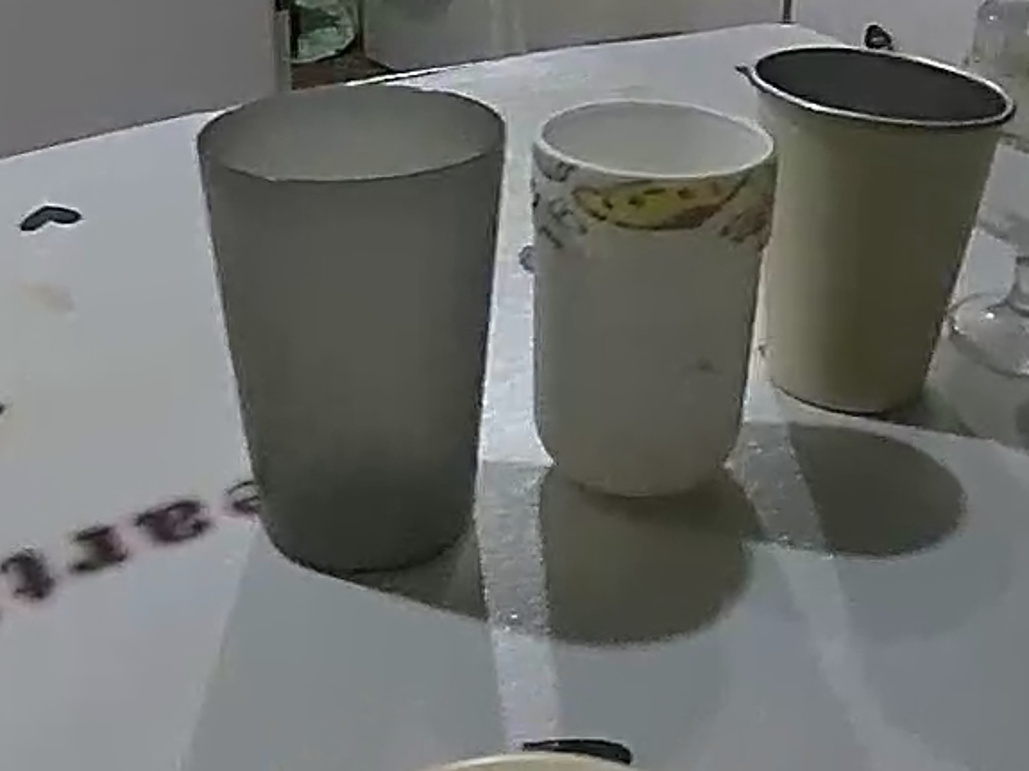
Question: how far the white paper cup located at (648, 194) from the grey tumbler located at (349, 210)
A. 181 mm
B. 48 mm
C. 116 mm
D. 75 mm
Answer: D

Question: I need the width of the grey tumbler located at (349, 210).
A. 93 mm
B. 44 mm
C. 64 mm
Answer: C

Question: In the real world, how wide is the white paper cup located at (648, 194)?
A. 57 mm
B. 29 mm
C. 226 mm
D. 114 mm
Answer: A

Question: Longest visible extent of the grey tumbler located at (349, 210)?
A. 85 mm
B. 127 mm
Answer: B

